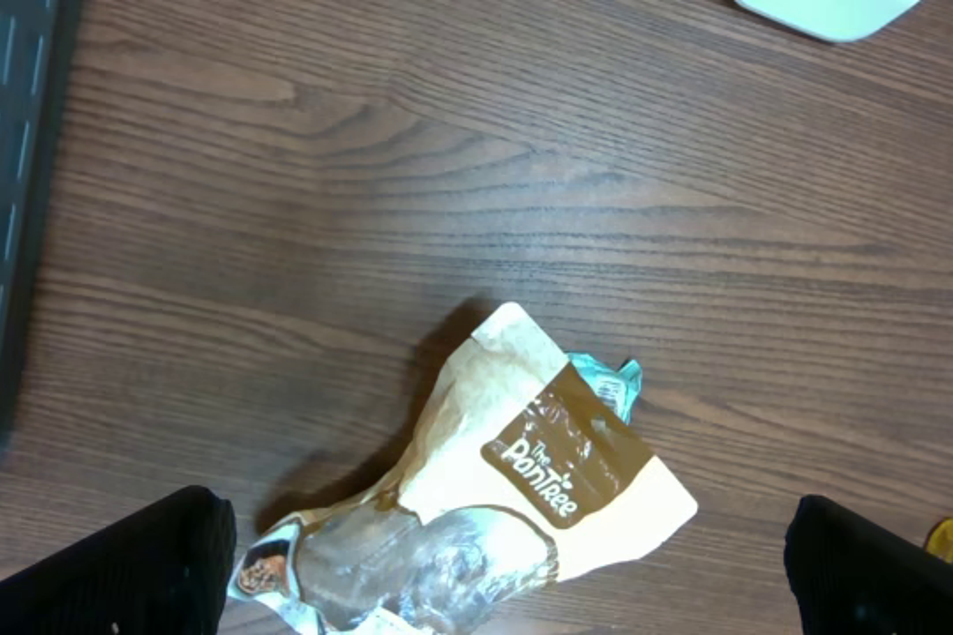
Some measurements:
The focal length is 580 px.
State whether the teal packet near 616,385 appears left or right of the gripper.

Looks like right.

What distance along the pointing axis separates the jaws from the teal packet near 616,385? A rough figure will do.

Still 0.21m.

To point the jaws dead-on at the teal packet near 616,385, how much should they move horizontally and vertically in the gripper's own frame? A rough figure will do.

The gripper should go 0.07m to the right and 0.11m down.

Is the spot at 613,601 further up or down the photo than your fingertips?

The spot at 613,601 is further down in the photo.

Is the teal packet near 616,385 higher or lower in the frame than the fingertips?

In the frame, the teal packet near 616,385 appears higher than the fingertips.

